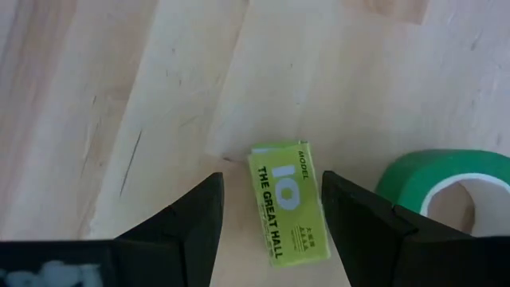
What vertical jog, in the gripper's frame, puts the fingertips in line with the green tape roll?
up 1.0 cm

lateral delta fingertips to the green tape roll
right 5.8 cm

